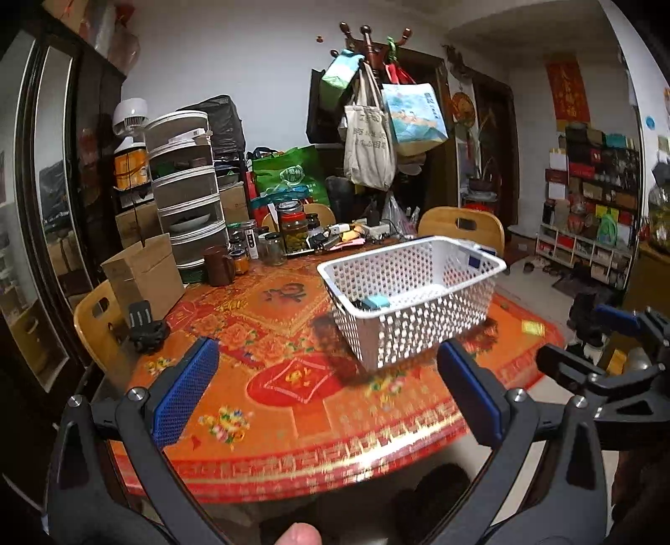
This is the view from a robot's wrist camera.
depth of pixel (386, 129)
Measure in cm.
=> 110.2
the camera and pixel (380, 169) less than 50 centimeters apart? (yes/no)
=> No.
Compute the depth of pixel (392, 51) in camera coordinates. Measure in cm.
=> 103.9
